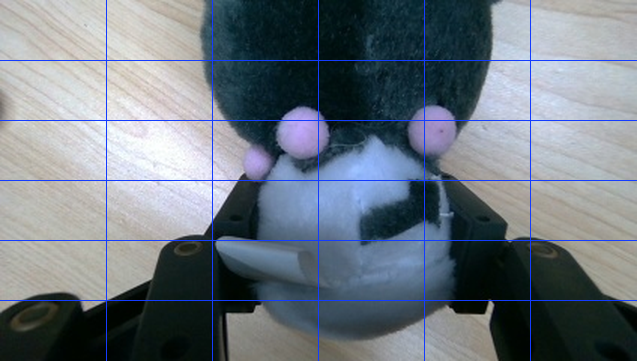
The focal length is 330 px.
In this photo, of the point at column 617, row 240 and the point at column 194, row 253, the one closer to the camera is the point at column 194, row 253.
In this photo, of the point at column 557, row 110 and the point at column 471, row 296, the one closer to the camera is the point at column 471, row 296.
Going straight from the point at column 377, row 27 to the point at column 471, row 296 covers 0.07 m.
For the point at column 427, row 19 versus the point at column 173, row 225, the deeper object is the point at column 173, row 225.
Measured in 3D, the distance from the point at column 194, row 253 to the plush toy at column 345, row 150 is 0.04 m.
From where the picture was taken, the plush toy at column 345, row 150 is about 0.07 m away.
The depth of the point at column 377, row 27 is 0.06 m.
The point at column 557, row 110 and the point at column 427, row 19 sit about 0.10 m from each other.
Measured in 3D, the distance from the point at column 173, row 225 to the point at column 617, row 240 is 0.18 m.
